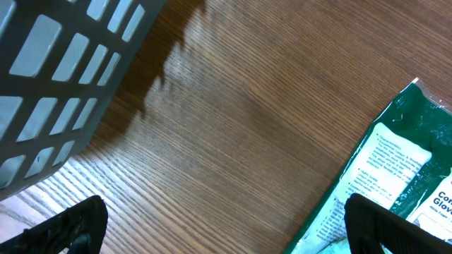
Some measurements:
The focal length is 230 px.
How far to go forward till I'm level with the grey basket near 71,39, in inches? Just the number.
2.4

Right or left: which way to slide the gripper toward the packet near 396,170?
right

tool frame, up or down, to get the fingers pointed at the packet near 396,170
down

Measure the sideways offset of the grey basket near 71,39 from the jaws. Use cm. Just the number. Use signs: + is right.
-8.5

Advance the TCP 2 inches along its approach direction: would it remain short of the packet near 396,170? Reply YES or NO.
YES.

